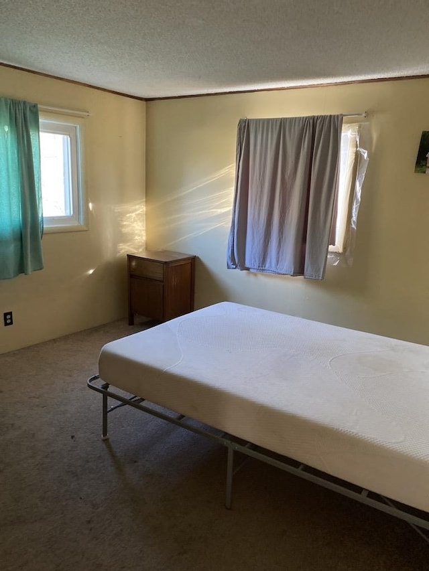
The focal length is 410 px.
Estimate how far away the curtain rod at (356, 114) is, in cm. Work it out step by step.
Opposite edges: (342, 116), (367, 114)
Actual size ≈ 18.5 cm
Apparent size = √((367 − 342)² + (116 − 114)²) = 25 px
Depth = focal length × actual size / apparent size = 410 × 18.5 / 25 = 303.4 cm
